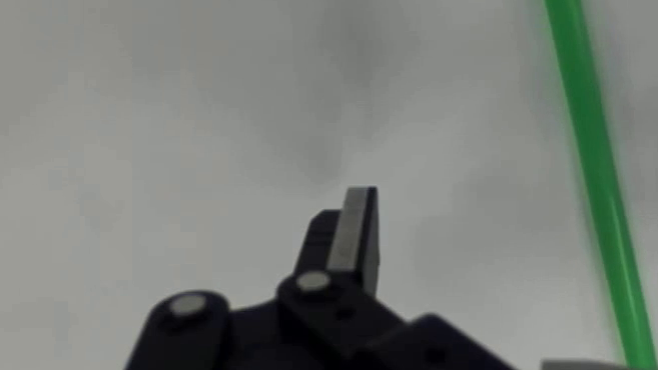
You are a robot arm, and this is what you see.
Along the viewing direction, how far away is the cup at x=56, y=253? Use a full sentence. I can't tell, because I don't see any cup.
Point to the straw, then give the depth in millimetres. x=567, y=18, 146 millimeters
